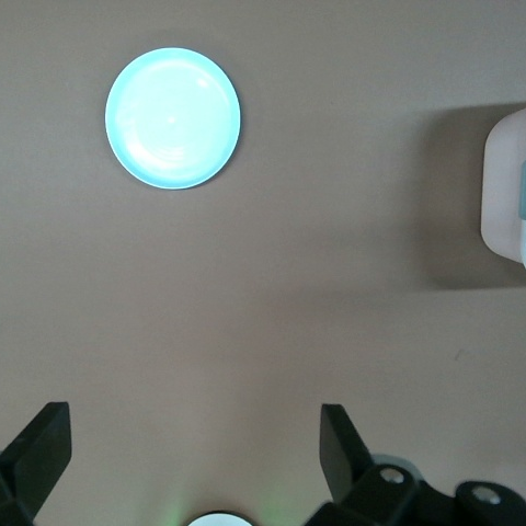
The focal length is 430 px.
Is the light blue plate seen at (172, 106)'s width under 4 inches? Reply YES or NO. NO
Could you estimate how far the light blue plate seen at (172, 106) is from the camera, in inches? 23.1 inches
